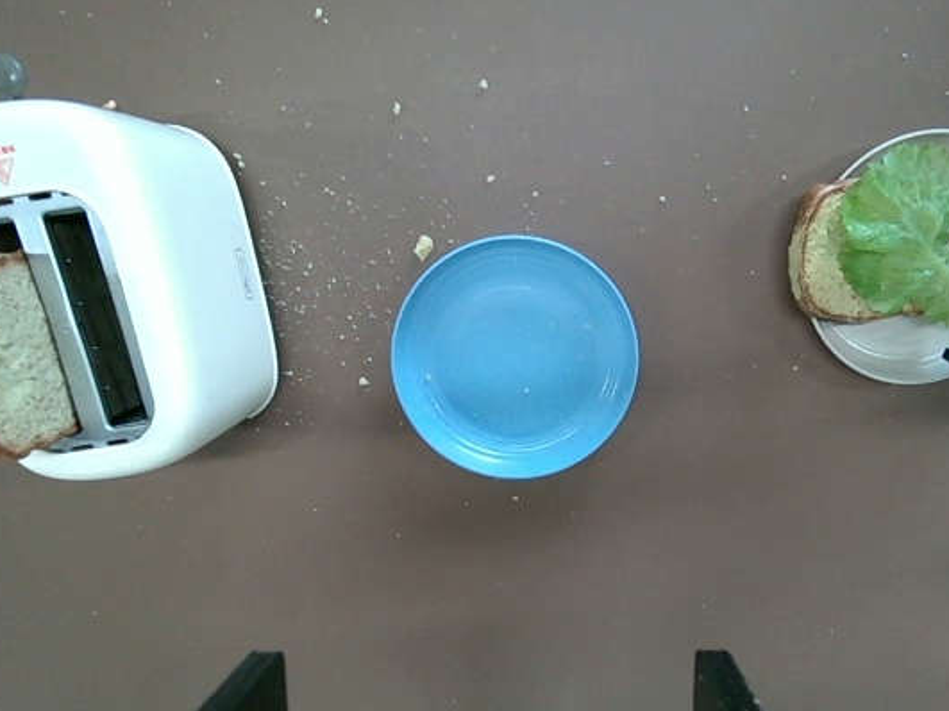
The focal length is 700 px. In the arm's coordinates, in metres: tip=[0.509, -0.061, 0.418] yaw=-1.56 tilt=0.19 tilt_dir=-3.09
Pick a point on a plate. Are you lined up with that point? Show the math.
Plate: at (513, 338)
Spot straight below the gripper: (518, 340)
Error right in the image ≈ -0.004 m
Error up in the image ≈ 0.002 m
Image right, in the arm's axes = (cos(yaw), sin(yaw)) = (cos(-1.56), sin(-1.56)) = (0.011, -1.000)
Image up, in the arm's axes = (-sin(yaw), cos(yaw)) = (1.000, 0.011)
Move = error right × image right + error up × image up = -0.004 × (0.011, -1.000) + 0.002 × (1.000, 0.011) = (0.002, 0.004) m
New position = tip + move = (0.509, -0.061) + (0.002, 0.004) = (0.511, -0.057) m
Length of the move = √(0.002² + 0.004²) = 0.004 m
Lined up (within 0.02 m)? 0.004 < 0.02, so yes
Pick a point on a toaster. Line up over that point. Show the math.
Toaster: at (124, 209)
Spot straight below the gripper: (518, 340)
Error right in the image ≈ -0.219 m
Error up in the image ≈ 0.110 m
Image right, in the arm's axes = (cos(yaw), sin(yaw)) = (cos(-1.56), sin(-1.56)) = (0.011, -1.000)
Image up, in the arm's axes = (-sin(yaw), cos(yaw)) = (1.000, 0.011)
Move = error right × image right + error up × image up = -0.219 × (0.011, -1.000) + 0.110 × (1.000, 0.011) = (0.108, 0.220) m
New position = tip + move = (0.509, -0.061) + (0.108, 0.220) = (0.617, 0.159) m
Length of the move = √(0.108² + 0.220²) = 0.245 m
Lined up to begin with (within 0.02 m)? 0.245 ≥ 0.02, so no
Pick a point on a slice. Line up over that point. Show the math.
Slice: at (16, 409)
Spot straight below the gripper: (518, 340)
Error right in the image ≈ -0.273 m
Error up in the image ≈ 0.006 m, ignoring height (the point only appears below the landing spot because of the viewpoint)
Image right, in the arm's axes = (cos(yaw), sin(yaw)) = (cos(-1.56), sin(-1.56)) = (0.011, -1.000)
Image up, in the arm's axes = (-sin(yaw), cos(yaw)) = (1.000, 0.011)
Move = error right × image right + error up × image up = -0.273 × (0.011, -1.000) + 0.006 × (1.000, 0.011) = (0.003, 0.273) m
New position = tip + move = (0.509, -0.061) + (0.003, 0.273) = (0.512, 0.212) m
Length of the move = √(0.003² + 0.273²) = 0.273 m
Lined up to begin with (within 0.02 m)? 0.273 ≥ 0.02, so no
